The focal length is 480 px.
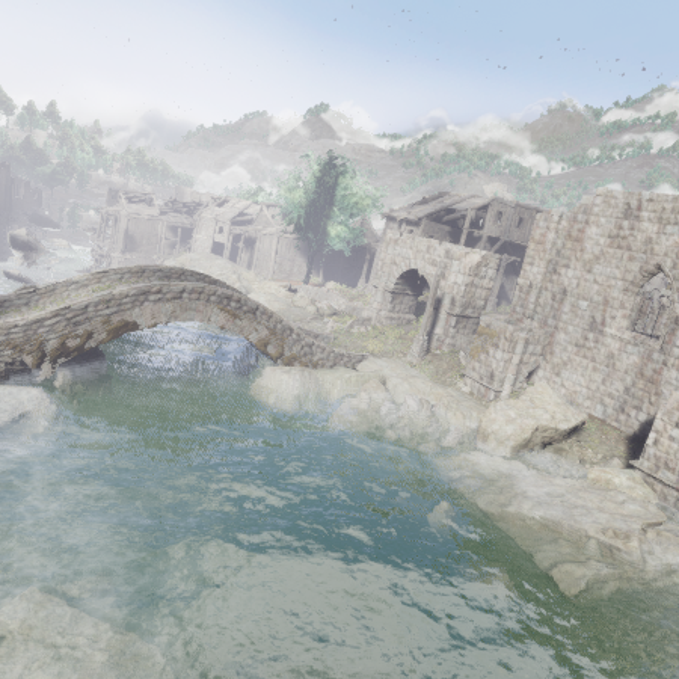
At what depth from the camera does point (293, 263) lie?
5528 cm

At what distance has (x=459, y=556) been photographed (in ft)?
43.5

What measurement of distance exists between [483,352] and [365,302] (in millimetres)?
18307

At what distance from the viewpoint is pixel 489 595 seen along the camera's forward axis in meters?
12.2

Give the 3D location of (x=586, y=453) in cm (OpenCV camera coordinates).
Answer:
(965, 445, 1879)

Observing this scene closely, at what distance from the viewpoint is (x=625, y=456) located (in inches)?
732

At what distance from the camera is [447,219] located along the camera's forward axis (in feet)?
133

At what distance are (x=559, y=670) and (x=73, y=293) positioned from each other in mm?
21451

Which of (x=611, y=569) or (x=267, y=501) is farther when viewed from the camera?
(x=267, y=501)

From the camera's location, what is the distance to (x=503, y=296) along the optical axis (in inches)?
1691

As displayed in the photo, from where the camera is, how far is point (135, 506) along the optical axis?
13509mm

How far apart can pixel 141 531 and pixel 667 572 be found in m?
14.2

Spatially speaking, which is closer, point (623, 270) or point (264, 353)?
point (623, 270)

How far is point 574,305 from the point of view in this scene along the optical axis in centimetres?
2235

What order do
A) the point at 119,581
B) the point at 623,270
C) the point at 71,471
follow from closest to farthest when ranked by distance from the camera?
1. the point at 119,581
2. the point at 71,471
3. the point at 623,270

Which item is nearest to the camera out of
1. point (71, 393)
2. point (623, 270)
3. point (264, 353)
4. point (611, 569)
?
point (611, 569)

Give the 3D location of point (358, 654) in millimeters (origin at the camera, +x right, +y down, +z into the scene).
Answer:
(401, 6575, 10132)

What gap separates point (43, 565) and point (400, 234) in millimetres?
26248

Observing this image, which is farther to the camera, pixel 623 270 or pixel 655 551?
pixel 623 270

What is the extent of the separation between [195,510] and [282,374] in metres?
9.35

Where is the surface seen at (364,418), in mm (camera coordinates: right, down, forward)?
(1099, 3448, 21044)

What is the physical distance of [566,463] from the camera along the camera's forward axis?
1819cm

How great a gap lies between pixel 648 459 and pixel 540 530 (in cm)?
546
